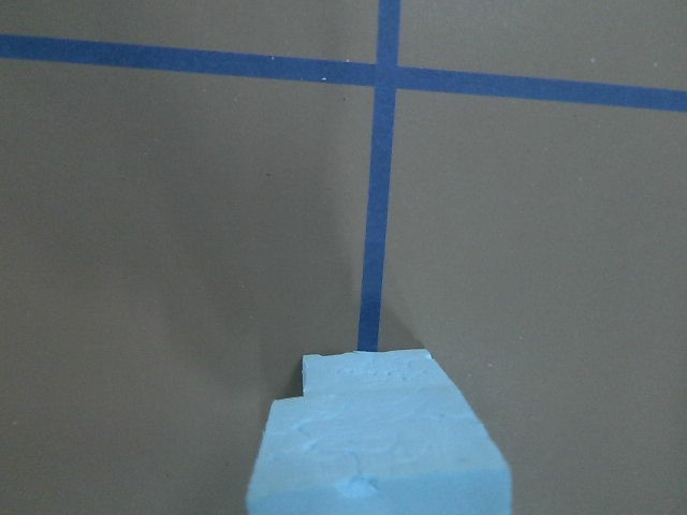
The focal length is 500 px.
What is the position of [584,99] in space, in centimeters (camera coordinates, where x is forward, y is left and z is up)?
(23.5, -11.4, 7.6)

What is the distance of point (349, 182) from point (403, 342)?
0.08m

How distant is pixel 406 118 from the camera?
229 millimetres

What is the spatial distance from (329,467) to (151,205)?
14.8cm

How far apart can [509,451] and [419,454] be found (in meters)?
0.14

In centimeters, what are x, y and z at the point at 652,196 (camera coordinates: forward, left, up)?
(24.4, -15.2, 3.1)

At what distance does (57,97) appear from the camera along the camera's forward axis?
0.21 meters

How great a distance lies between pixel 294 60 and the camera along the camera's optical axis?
22.2 centimetres

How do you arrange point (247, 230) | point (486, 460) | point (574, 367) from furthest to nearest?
1. point (574, 367)
2. point (247, 230)
3. point (486, 460)

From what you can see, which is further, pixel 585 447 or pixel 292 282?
pixel 585 447

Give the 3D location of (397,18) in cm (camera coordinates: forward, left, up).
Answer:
(22.3, -2.4, 10.8)

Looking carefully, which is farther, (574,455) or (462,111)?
(574,455)

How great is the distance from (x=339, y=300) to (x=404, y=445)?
0.10 meters

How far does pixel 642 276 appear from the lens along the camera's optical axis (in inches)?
9.77

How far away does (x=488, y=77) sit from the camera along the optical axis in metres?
0.23

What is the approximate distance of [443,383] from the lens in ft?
0.64

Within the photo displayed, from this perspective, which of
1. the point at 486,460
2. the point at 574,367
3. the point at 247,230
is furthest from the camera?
the point at 574,367

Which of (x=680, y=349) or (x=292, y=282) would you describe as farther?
(x=680, y=349)

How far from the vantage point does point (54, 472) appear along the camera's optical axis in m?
0.23

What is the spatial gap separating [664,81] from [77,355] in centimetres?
30.6

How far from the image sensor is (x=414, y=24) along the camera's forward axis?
22.4 centimetres

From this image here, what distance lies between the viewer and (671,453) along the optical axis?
26.0 centimetres

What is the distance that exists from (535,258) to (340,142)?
10.9 cm
